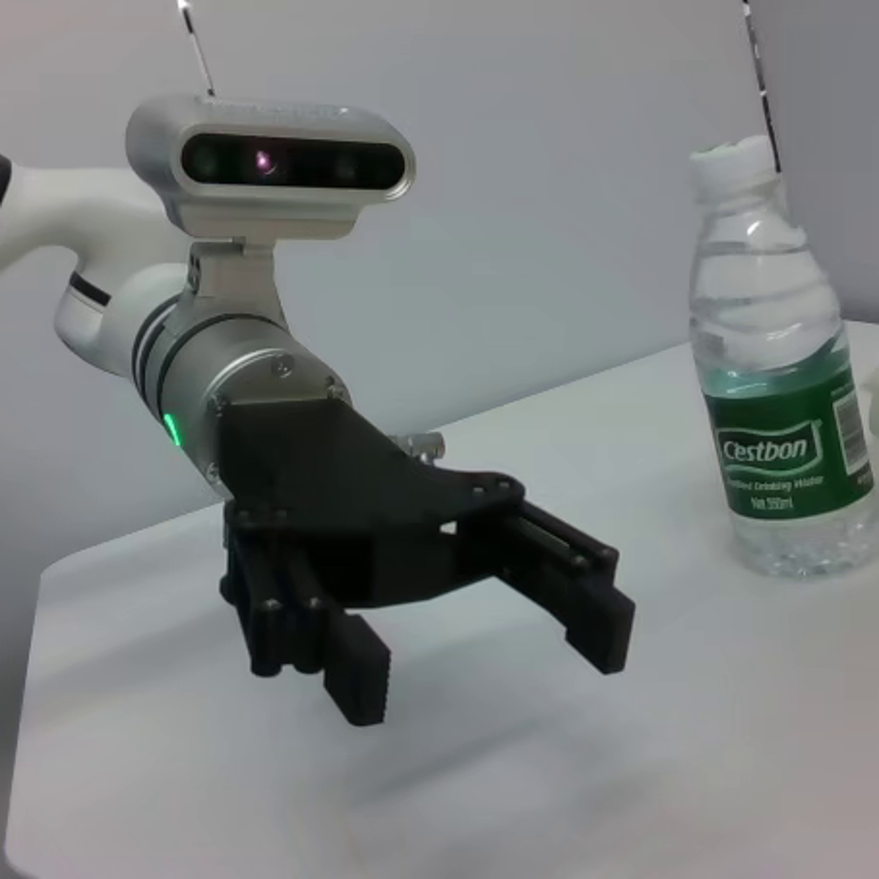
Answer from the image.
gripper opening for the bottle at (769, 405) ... 5.9 centimetres
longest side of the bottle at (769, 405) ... 17.7 centimetres
